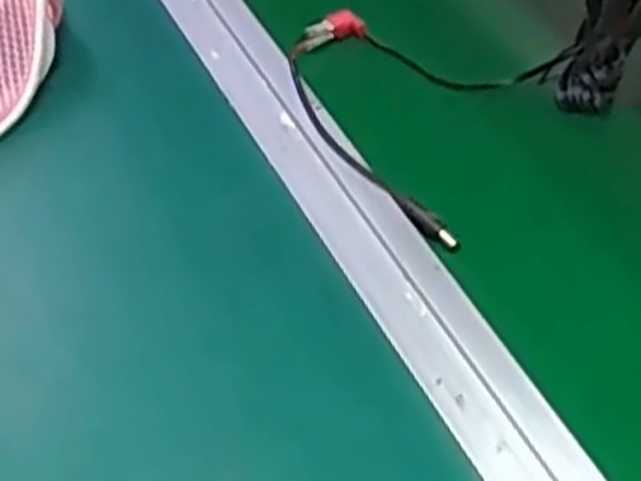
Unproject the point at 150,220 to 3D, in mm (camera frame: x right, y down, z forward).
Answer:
(-76, -9, 468)

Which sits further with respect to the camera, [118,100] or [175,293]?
[118,100]

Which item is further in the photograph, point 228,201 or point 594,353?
point 594,353

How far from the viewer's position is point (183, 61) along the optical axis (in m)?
0.502

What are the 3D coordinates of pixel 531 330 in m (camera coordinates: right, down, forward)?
(0.232, 0.099, 1.141)

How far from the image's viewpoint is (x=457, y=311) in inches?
17.42

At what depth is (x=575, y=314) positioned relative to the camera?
1.133 metres

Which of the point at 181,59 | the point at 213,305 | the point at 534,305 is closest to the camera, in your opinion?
the point at 213,305

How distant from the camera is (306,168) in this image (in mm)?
503

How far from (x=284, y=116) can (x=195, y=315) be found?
0.134 m

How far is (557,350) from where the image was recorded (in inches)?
45.05

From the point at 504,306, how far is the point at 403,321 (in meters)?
0.710

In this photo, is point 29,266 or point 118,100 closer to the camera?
point 29,266

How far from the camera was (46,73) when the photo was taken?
53.7 cm

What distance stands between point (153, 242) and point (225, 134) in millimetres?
64

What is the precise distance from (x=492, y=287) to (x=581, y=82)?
1.986 feet

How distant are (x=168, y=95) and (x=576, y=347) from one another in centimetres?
76.0

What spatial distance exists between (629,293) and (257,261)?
2.570 ft

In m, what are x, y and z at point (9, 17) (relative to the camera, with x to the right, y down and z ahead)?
(-0.152, -0.109, 0.507)

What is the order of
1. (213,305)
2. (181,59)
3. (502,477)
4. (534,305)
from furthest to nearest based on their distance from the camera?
(534,305) > (181,59) > (213,305) > (502,477)

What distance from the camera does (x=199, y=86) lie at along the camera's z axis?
49.6 centimetres

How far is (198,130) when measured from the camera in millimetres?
489

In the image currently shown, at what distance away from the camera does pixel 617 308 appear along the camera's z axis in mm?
1134
